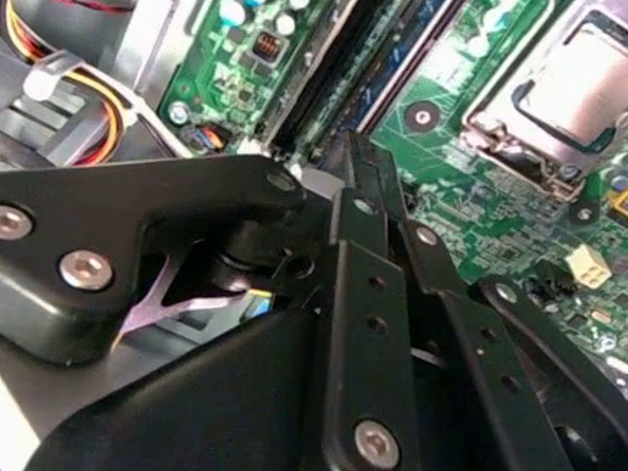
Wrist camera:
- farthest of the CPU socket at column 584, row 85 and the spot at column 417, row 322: CPU socket at column 584, row 85
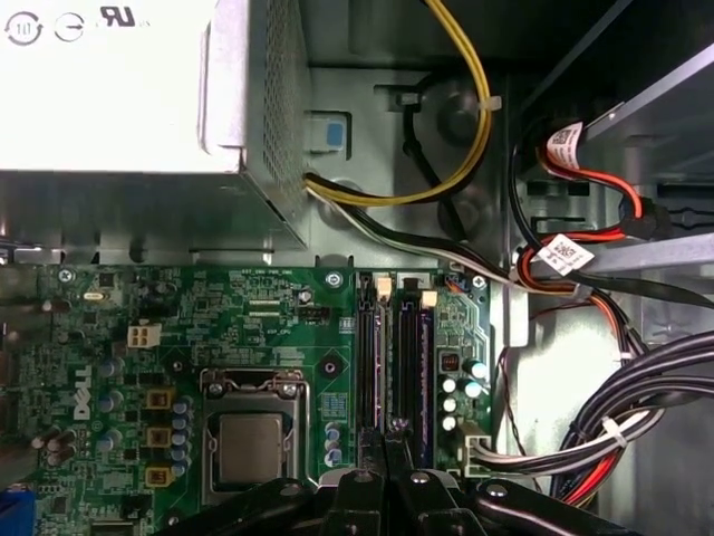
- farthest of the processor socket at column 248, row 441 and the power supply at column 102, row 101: processor socket
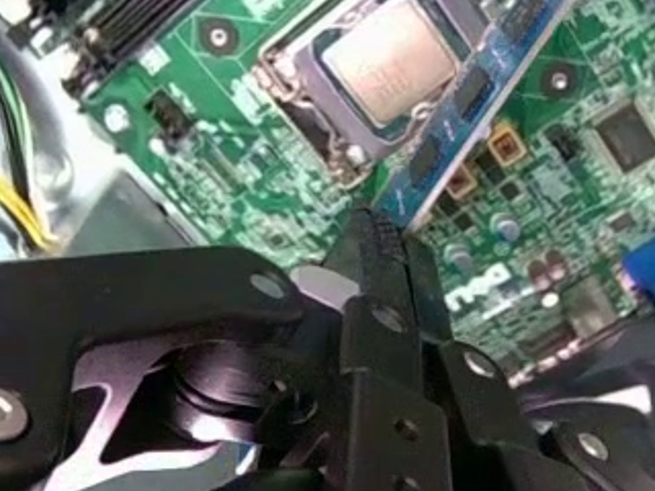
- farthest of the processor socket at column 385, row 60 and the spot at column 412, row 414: processor socket at column 385, row 60
